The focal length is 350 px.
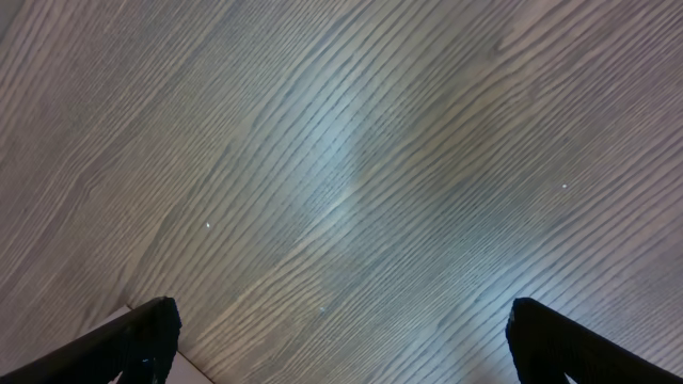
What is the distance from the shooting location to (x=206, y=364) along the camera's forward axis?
40.6 centimetres

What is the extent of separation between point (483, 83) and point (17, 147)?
50.2cm

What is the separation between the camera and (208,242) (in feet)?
1.24

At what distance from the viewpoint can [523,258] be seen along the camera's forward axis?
341mm

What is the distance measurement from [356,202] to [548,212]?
0.18 m

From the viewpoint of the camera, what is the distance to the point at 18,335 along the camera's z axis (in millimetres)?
432

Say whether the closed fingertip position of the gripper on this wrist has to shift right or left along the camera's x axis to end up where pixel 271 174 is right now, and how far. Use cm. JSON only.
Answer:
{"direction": "left", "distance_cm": 6.8}

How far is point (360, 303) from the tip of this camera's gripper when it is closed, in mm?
289

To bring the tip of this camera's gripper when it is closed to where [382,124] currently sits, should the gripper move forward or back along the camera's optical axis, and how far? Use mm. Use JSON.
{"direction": "forward", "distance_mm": 240}

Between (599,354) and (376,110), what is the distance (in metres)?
0.29

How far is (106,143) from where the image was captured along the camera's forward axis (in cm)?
37.2

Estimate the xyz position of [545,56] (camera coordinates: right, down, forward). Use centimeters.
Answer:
(18.6, -12.1, 30.7)

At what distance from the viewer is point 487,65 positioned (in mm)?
315

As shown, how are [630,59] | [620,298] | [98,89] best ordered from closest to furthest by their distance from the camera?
[630,59]
[620,298]
[98,89]

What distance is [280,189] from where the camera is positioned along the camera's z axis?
1.176 feet

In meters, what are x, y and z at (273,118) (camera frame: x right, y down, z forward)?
(-0.065, -0.072, 0.346)

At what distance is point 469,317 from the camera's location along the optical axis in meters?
0.36

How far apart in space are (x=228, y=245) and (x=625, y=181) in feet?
1.30

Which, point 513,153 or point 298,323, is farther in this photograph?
point 298,323

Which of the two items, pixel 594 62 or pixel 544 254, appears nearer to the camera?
pixel 594 62

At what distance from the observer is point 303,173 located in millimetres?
353

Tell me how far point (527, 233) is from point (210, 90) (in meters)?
0.34

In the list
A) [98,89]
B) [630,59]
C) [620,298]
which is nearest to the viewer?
[630,59]

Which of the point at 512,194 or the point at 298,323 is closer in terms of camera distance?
the point at 512,194

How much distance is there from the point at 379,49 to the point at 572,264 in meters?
0.28

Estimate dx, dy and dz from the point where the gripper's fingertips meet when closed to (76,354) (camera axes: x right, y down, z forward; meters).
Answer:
(-0.048, -0.004, -0.031)

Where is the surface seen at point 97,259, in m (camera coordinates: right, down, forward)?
(-0.280, 0.081, 0.399)
